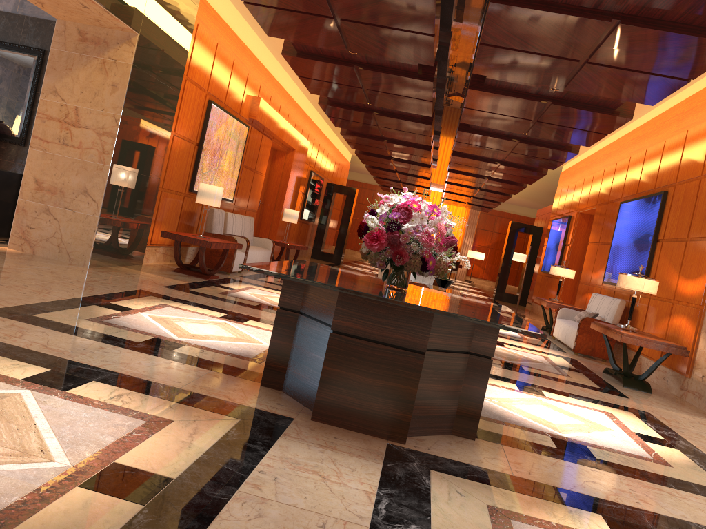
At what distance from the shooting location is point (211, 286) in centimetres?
767

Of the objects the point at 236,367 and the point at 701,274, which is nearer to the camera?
the point at 236,367

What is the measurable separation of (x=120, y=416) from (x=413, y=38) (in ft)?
17.3

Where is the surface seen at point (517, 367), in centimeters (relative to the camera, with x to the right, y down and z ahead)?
(178, 138, 661)

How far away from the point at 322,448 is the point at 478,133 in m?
9.01

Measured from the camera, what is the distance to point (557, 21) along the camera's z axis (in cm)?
547

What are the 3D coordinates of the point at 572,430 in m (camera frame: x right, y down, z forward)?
(1.56, 1.35, 4.34)

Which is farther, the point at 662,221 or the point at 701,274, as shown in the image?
the point at 662,221

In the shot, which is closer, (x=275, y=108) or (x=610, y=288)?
(x=610, y=288)

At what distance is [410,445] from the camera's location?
3211mm

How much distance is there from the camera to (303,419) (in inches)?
129

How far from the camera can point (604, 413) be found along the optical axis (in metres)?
5.17

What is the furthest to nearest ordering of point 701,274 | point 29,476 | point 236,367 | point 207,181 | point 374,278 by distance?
point 207,181 > point 701,274 > point 374,278 > point 236,367 > point 29,476

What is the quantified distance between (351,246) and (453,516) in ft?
94.2

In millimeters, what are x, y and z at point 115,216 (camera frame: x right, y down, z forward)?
(-2853, -282, 7339)

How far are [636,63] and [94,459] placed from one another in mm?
5925

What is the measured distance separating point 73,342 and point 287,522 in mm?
2259

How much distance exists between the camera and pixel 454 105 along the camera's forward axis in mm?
12960

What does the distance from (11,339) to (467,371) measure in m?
2.65

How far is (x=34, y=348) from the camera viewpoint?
3.48 meters

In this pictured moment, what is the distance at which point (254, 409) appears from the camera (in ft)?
10.7

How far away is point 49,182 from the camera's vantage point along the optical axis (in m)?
7.08

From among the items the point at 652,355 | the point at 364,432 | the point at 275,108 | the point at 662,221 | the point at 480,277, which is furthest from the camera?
the point at 480,277
